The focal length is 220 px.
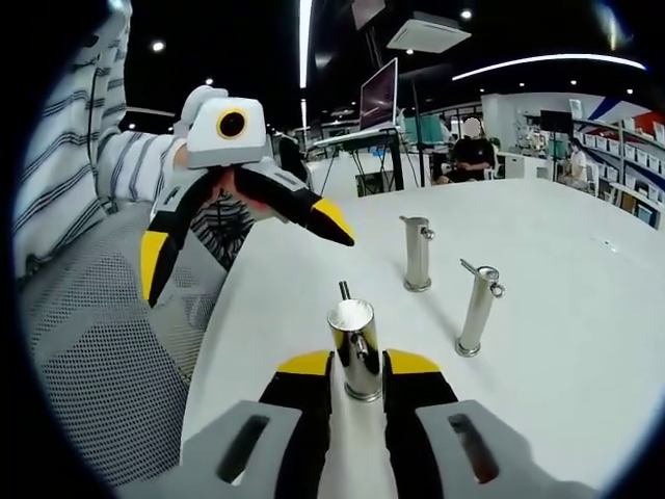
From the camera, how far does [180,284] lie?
0.214 m

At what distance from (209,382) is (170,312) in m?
0.116

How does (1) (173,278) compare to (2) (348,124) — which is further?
(2) (348,124)

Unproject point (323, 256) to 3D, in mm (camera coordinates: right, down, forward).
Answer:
(-30, 3, 288)

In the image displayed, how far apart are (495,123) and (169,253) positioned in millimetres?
6425

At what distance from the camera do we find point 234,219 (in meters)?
0.761

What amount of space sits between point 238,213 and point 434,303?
2.660 ft

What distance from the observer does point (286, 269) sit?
0.272m

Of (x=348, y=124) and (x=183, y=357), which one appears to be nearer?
(x=183, y=357)

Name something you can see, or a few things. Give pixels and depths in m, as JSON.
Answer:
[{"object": "person", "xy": [474, 151], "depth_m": 1.944}]

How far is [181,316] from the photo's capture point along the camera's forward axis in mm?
194

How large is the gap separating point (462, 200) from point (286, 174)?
1.299 feet

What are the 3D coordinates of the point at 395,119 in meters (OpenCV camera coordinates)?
(0.142, -0.393, 0.542)

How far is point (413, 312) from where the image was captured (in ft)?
0.564

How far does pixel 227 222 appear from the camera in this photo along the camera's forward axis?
2.394 ft

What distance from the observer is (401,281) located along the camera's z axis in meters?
0.213

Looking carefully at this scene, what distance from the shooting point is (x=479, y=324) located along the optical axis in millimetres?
109

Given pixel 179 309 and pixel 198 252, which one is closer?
pixel 179 309
